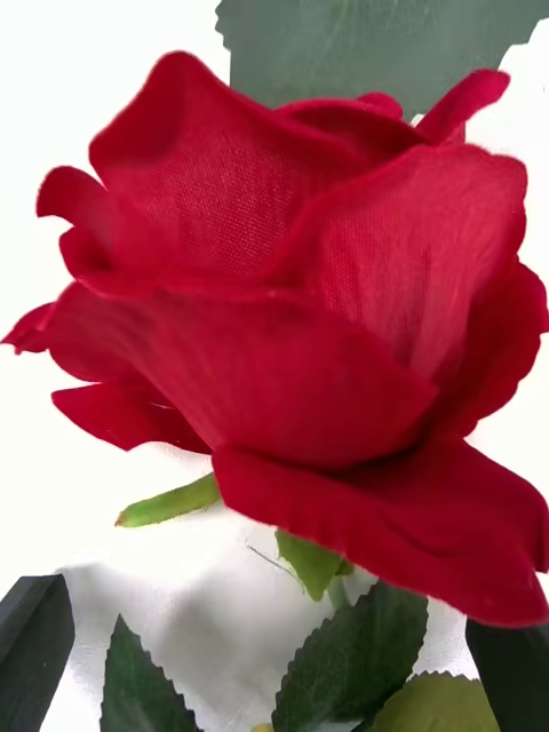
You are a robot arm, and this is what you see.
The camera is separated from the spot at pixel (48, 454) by 0.105 m.
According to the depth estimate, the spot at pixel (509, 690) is 0.083 m from the camera.
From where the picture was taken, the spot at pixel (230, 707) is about 0.107 m away.
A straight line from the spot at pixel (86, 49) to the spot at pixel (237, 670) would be 0.156 m long.
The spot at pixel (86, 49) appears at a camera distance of 0.108 m.
